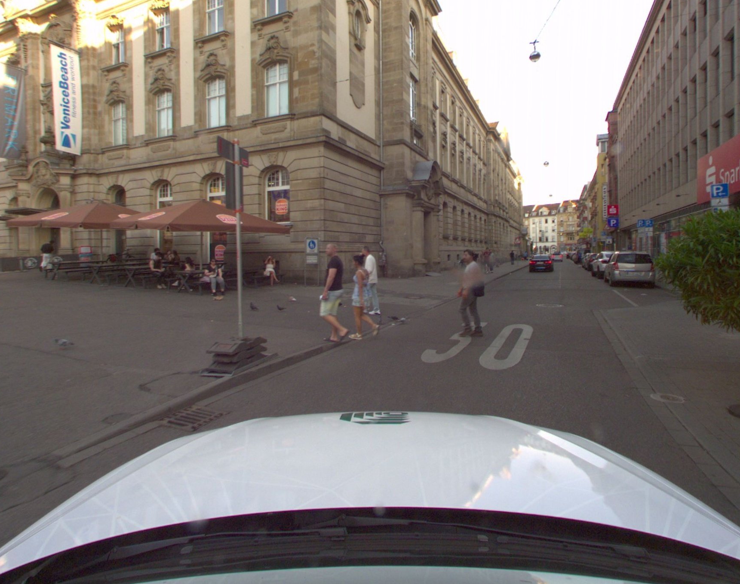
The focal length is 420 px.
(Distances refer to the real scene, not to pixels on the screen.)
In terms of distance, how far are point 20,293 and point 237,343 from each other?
12.8 metres

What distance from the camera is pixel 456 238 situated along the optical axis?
1471 inches

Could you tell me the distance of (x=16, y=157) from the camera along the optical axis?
26.0m

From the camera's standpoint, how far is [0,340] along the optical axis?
711 centimetres

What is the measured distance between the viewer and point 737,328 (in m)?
4.22

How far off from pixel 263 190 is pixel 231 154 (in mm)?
14953

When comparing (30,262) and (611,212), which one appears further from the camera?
(611,212)

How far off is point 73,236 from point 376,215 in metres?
18.3

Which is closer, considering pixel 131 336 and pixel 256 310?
pixel 131 336

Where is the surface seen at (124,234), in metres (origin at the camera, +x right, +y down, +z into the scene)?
(-15.06, -3.52, 25.21)

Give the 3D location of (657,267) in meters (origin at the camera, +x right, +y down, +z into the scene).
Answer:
(3.10, -0.27, 4.52)

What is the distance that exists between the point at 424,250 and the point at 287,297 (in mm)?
14763

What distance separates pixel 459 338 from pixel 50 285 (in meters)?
15.8

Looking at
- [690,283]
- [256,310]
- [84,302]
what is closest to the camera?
[690,283]

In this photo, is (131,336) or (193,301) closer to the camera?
(131,336)

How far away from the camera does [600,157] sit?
63922 mm

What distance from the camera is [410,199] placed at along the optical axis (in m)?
23.8

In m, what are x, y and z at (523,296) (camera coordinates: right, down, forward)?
(5.52, 0.12, 15.13)

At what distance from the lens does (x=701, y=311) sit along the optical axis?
4.43 metres

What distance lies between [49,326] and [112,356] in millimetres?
3443

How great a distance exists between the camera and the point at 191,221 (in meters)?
14.0

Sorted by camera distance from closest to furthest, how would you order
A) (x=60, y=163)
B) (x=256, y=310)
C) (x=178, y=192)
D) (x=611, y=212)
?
(x=256, y=310) < (x=178, y=192) < (x=60, y=163) < (x=611, y=212)

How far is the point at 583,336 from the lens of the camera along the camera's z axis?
7742 mm
